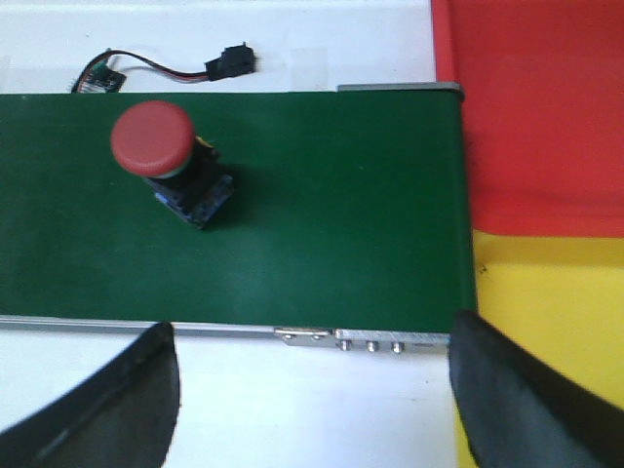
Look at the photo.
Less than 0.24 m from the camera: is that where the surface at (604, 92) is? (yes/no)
No.
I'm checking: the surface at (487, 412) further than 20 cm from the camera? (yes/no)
No.
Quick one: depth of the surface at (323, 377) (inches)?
It's roughly 12.5 in from the lens.
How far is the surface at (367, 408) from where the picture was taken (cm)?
30.9 cm, roughly.
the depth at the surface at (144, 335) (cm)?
Around 10.3 cm.
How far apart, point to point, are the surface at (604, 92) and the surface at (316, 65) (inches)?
I get 8.7 in.
